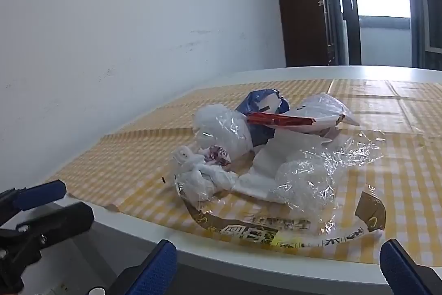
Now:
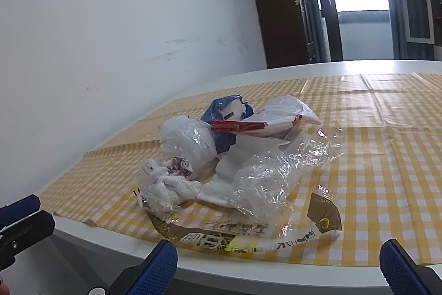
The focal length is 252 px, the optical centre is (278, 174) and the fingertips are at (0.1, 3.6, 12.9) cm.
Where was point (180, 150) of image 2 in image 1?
[216, 139]
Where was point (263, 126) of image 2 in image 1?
[310, 122]
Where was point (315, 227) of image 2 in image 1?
[364, 225]
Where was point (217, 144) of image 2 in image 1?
[252, 136]
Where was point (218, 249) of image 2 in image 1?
[262, 243]
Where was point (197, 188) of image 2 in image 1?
[233, 179]
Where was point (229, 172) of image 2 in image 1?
[268, 166]
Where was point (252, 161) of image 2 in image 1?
[297, 156]
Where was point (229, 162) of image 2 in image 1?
[267, 156]
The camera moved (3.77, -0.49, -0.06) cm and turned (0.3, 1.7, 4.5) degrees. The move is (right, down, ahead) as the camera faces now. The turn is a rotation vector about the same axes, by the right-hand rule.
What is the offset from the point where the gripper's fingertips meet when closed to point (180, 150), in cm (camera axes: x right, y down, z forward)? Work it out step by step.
In image 1: (216, 139)
Lens distortion: too large to triangulate
Depth by eye ≈ 31.5 cm
Right of the camera ≈ -13.0 cm
Down from the camera ≈ -3.1 cm
Offset = (right, down, depth) − fingertips = (-13.0, -3.1, 31.5) − (0.1, 3.6, 12.9) = (-13.1, -6.7, 18.6) cm
Between the fingers? no
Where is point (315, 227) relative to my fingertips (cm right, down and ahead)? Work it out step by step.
In image 1: (364, 225)
Lens distortion: too large to triangulate
Depth by eye ≈ 19.4 cm
Right of the camera = (x − centre x) × depth / focal length = (315 − 278) × 19.4 / 252 = 2.8 cm
Down from the camera = (y − centre y) × depth / focal length = (227 − 174) × 19.4 / 252 = 4.1 cm
Offset = (right, down, depth) − fingertips = (2.8, 4.1, 19.4) − (0.1, 3.6, 12.9) = (2.7, 0.5, 6.5) cm
Between the fingers? no
